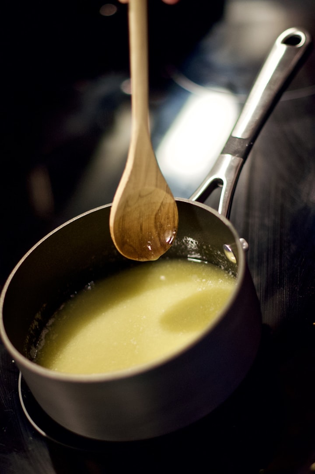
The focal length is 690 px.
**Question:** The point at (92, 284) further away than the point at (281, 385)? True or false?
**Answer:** True.

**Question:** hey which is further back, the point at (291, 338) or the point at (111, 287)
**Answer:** The point at (111, 287).

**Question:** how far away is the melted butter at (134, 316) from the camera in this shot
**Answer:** About 0.468 m.

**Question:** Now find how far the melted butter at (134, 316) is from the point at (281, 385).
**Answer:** About 0.111 m.

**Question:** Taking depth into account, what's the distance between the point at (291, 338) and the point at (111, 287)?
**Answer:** About 0.137 m.

